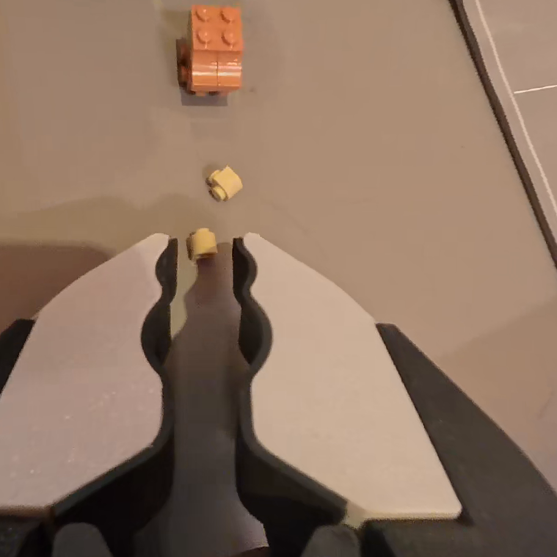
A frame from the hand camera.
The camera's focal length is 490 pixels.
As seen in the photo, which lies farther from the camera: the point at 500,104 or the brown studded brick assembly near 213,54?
the point at 500,104
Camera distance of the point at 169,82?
about 167mm
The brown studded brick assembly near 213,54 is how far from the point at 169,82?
about 24mm
